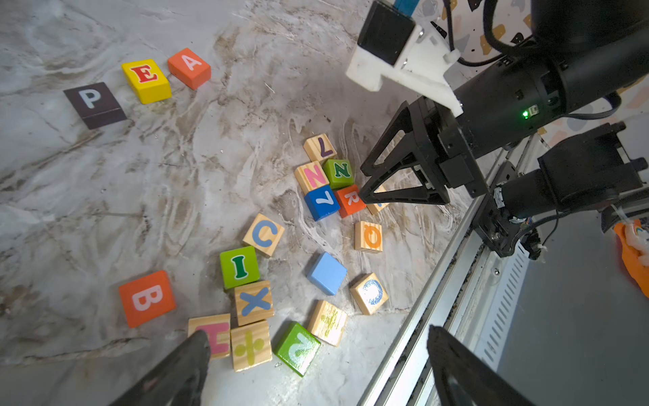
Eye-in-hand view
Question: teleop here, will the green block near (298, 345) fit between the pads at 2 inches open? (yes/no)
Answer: Yes.

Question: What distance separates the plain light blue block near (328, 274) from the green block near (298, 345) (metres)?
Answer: 0.064 metres.

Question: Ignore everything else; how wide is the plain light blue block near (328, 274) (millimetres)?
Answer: 32 millimetres.

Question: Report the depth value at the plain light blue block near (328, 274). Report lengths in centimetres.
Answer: 22.7 centimetres.

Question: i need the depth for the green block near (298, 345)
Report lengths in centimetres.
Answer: 19.6 centimetres.

